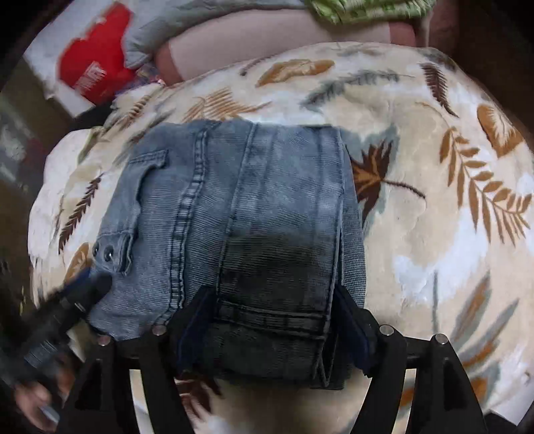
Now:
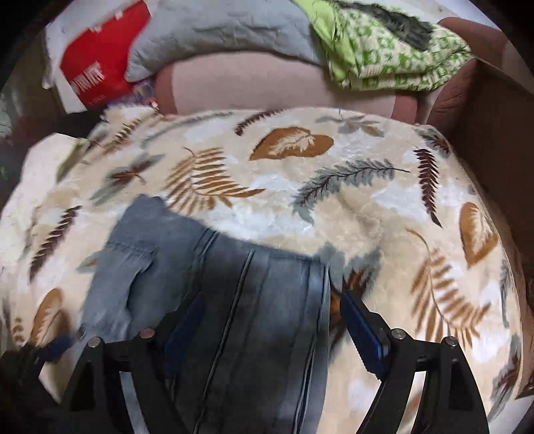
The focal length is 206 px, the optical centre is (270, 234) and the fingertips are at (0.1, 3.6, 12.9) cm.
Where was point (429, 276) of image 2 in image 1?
[456, 151]
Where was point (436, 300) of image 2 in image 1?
[471, 177]
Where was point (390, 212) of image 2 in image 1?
[396, 93]
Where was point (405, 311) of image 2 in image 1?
[439, 178]
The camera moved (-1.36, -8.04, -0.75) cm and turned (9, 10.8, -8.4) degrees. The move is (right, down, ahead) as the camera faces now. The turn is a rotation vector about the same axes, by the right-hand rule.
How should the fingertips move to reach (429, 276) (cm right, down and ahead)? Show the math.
In image 1: (456, 151)
Lens distortion: too large to triangulate
Estimated depth ~ 17.3 cm
Right of the camera ~ 17.5 cm
Down from the camera ~ 4.7 cm
From the fingertips = (right, down, depth) - fingertips = (17.5, 4.7, 17.3) - (0.1, 3.6, 12.9) = (17.4, 1.1, 4.4) cm
Would closing now pinch that exact spot? no
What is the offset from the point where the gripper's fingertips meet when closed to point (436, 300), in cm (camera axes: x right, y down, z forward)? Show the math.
In image 1: (471, 177)
Lens distortion: too large to triangulate
Estimated depth ~ 16.4 cm
Right of the camera ~ 18.4 cm
Down from the camera ~ 7.4 cm
From the fingertips = (right, down, depth) - fingertips = (18.4, 7.4, 16.4) - (0.1, 3.6, 12.9) = (18.3, 3.8, 3.5) cm
Would closing now pinch that exact spot? no
